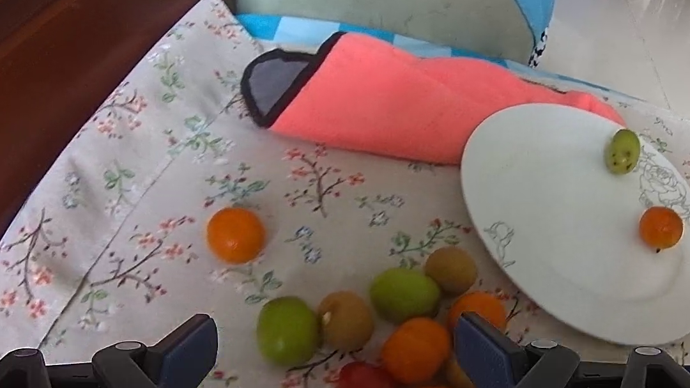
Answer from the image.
(1) Turn the image a quarter turn anticlockwise: which of the small orange fruit seen at <659, 227> or the red fruit seen at <368, 387> is then nearer the left-hand edge?
Solution: the small orange fruit
(2) Drawing a vertical line through the lone orange fruit seen at <235, 235>, how many of the small green fruit seen at <621, 151> and the lone orange fruit seen at <235, 235> lie strictly to its left in the picture: none or one?
Solution: none
(3) To fix the centring error on the round white ceramic plate seen at <546, 213>, should the camera be rotated left or right?
Solution: right
(4) Taking the top-left corner as the origin, which would have the maximum y pixel coordinate, the red fruit seen at <368, 387> or the lone orange fruit seen at <235, 235>?
Solution: the red fruit
(5) Turned a quarter turn clockwise, would the round orange fruit seen at <414, 349> sit above the small green fruit seen at <621, 151> in the picture?
Solution: yes
(6) Going to the small orange fruit seen at <659, 227> after the round orange fruit seen at <414, 349>, would the gripper head right or left?
Solution: right
